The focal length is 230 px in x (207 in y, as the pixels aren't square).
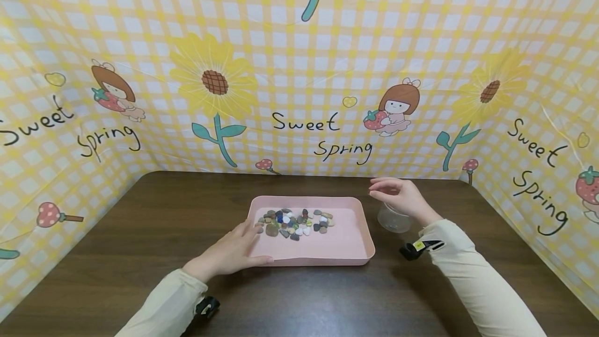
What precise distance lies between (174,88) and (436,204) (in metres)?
0.727

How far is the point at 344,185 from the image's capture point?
699 millimetres

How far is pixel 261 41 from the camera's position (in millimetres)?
412

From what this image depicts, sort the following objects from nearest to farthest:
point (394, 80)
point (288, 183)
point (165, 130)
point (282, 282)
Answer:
point (282, 282), point (394, 80), point (165, 130), point (288, 183)

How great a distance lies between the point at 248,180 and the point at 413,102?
0.502 meters

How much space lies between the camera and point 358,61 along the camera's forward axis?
1.461 feet

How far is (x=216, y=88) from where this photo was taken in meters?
0.495

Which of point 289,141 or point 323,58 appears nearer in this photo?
point 323,58

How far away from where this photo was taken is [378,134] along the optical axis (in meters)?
0.588

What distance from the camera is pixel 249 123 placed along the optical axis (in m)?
0.555

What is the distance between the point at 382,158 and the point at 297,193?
268mm

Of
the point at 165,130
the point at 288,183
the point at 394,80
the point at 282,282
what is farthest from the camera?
the point at 288,183

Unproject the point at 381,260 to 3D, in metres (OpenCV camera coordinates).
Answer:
(0.153, 0.216, 0.484)

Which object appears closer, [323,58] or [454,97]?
[323,58]

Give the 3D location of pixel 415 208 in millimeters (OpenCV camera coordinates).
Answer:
(193, 80, 414)

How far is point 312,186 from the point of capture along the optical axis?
688mm

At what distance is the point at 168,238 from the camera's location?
50.3cm

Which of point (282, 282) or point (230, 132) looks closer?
point (282, 282)

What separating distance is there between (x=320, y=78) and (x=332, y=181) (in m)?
0.352

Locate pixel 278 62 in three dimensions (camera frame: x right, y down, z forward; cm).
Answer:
(-5.9, -22.6, 43.8)

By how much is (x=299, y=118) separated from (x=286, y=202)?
0.239 m

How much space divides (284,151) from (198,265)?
0.359 metres

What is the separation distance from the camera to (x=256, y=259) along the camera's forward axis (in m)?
0.402
